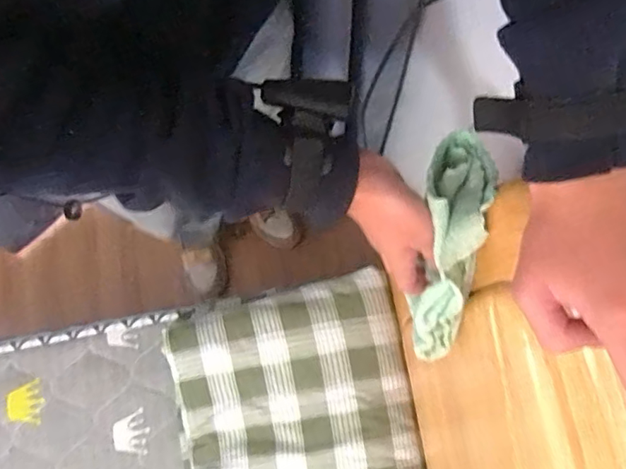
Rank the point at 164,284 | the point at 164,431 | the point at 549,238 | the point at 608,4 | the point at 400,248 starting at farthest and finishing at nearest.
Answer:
the point at 164,284 → the point at 164,431 → the point at 400,248 → the point at 549,238 → the point at 608,4

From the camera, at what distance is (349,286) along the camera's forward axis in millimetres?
768

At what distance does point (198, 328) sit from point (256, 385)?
0.114 meters

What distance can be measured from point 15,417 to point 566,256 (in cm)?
86.7

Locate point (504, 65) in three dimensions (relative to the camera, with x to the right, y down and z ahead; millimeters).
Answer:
(200, -177, 560)

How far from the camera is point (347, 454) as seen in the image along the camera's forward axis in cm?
70.8

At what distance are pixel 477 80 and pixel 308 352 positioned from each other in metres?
0.409

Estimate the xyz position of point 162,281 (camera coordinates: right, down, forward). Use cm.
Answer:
(-38.7, 12.1, 138.1)

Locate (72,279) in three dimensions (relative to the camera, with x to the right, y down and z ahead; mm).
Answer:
(-640, 119, 1424)

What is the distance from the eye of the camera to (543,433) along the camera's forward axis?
361mm

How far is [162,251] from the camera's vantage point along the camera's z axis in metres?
1.394

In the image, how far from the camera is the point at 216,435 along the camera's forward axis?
0.729 meters

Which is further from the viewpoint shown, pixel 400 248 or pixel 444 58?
pixel 444 58

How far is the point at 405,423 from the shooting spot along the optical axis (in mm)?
721

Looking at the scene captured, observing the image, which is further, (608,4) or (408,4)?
(408,4)

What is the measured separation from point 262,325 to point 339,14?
418 mm

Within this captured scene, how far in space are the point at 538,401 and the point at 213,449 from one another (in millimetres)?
499

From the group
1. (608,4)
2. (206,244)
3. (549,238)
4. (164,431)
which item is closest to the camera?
(608,4)

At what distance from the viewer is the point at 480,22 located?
0.579m

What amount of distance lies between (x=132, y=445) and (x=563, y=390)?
689 mm

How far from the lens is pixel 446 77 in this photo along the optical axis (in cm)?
69.9

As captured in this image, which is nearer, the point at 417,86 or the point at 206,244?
the point at 417,86

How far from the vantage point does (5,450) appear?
2.725 ft
